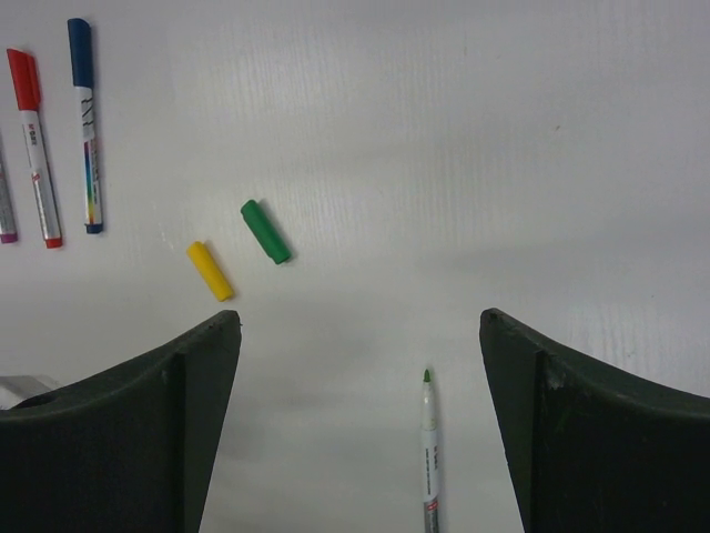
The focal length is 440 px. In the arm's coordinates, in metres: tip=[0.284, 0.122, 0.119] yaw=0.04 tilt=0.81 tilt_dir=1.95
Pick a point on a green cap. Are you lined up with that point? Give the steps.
Green cap: pixel (257, 221)
Where the gripper would land if lowered straight down: (421, 276)
Gap right in the picture ~ -0.099 m
Gap up in the picture ~ 0.031 m
Picture right, in the arm's axes = (cos(yaw), sin(yaw)) = (cos(0.04), sin(0.04)) = (0.999, 0.040)
Picture up, in the arm's axes = (-sin(yaw), cos(yaw)) = (-0.040, 0.999)
Move = gap right * picture right + gap up * picture up = -0.099 * (0.999, 0.040) + 0.031 * (-0.040, 0.999) = (-0.100, 0.027) m
New position = tip + move = (0.284, 0.122) + (-0.100, 0.027) = (0.184, 0.149) m
Distance to move = sqrt((-0.100)**2 + 0.027**2) = 0.104 m
Lined up (within 0.02 m)? 0.104 >= 0.02, so no
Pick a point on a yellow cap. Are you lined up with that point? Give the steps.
Yellow cap: pixel (198, 252)
Where the gripper would land if lowered straight down: (421, 276)
Gap right in the picture ~ -0.146 m
Gap up in the picture ~ 0.011 m
Picture right, in the arm's axes = (cos(yaw), sin(yaw)) = (cos(0.04), sin(0.04)) = (0.999, 0.040)
Picture up, in the arm's axes = (-sin(yaw), cos(yaw)) = (-0.040, 0.999)
Move = gap right * picture right + gap up * picture up = -0.146 * (0.999, 0.040) + 0.011 * (-0.040, 0.999) = (-0.146, 0.005) m
New position = tip + move = (0.284, 0.122) + (-0.146, 0.005) = (0.138, 0.127) m
Distance to move = sqrt((-0.146)**2 + 0.005**2) = 0.146 m
Lined up (within 0.02 m)? 0.146 >= 0.02, so no
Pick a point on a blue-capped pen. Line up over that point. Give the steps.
Blue-capped pen: pixel (80, 30)
Where the gripper would land if lowered straight down: (421, 276)
Gap right in the picture ~ -0.225 m
Gap up in the picture ~ 0.155 m
Picture right, in the arm's axes = (cos(yaw), sin(yaw)) = (cos(0.04), sin(0.04)) = (0.999, 0.040)
Picture up, in the arm's axes = (-sin(yaw), cos(yaw)) = (-0.040, 0.999)
Move = gap right * picture right + gap up * picture up = -0.225 * (0.999, 0.040) + 0.155 * (-0.040, 0.999) = (-0.231, 0.146) m
New position = tip + move = (0.284, 0.122) + (-0.231, 0.146) = (0.053, 0.268) m
Distance to move = sqrt((-0.231)**2 + 0.146**2) = 0.273 m
Lined up already (within 0.02 m)? 0.273 >= 0.02, so no
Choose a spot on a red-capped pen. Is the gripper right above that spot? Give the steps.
Red-capped pen: pixel (23, 67)
Where the gripper would land if lowered straight down: (421, 276)
Gap right in the picture ~ -0.282 m
Gap up in the picture ~ 0.138 m
Picture right, in the arm's axes = (cos(yaw), sin(yaw)) = (cos(0.04), sin(0.04)) = (0.999, 0.040)
Picture up, in the arm's axes = (-sin(yaw), cos(yaw)) = (-0.040, 0.999)
Move = gap right * picture right + gap up * picture up = -0.282 * (0.999, 0.040) + 0.138 * (-0.040, 0.999) = (-0.287, 0.127) m
New position = tip + move = (0.284, 0.122) + (-0.287, 0.127) = (-0.003, 0.249) m
Distance to move = sqrt((-0.287)**2 + 0.127**2) = 0.314 m
Lined up (within 0.02 m)? 0.314 >= 0.02, so no
